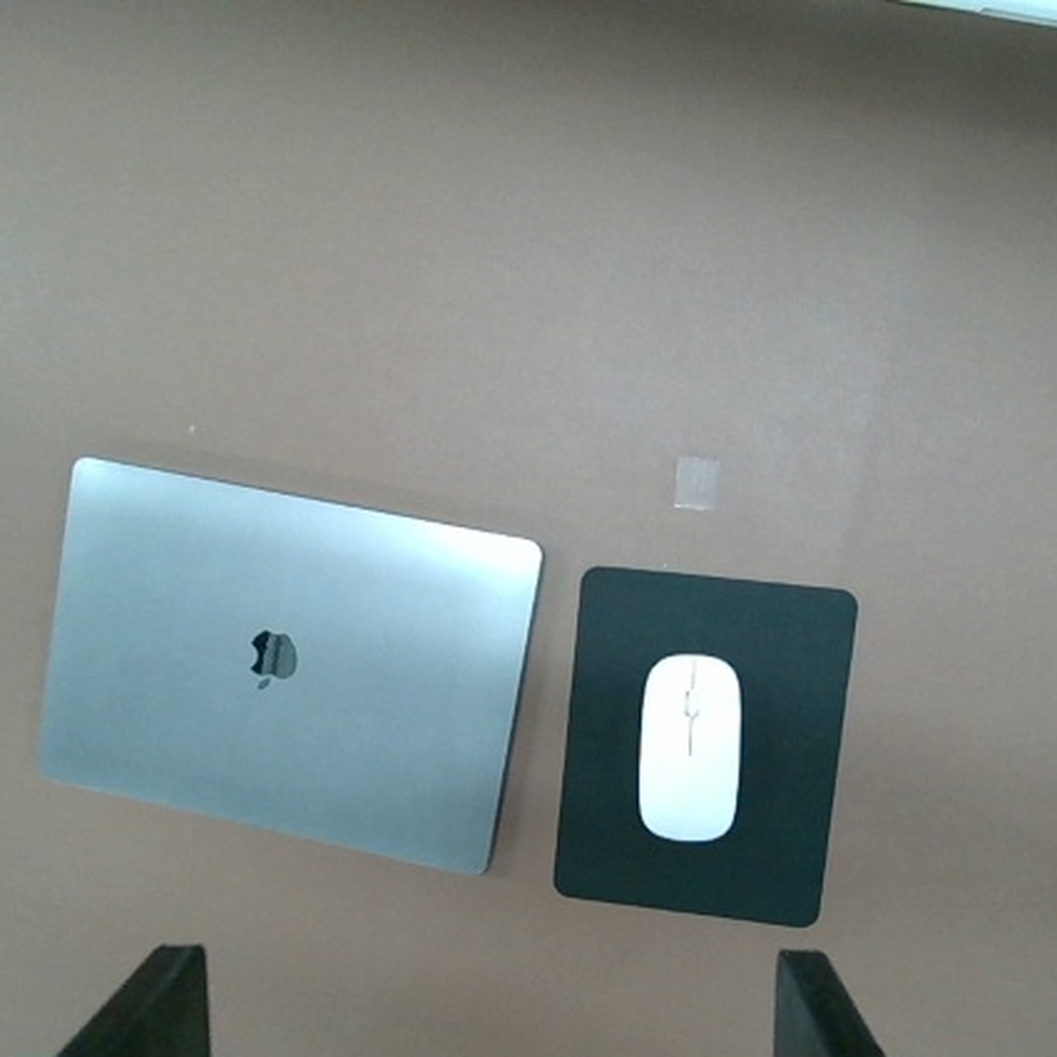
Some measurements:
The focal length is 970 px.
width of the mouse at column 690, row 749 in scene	59 mm.
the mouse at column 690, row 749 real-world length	114 mm.
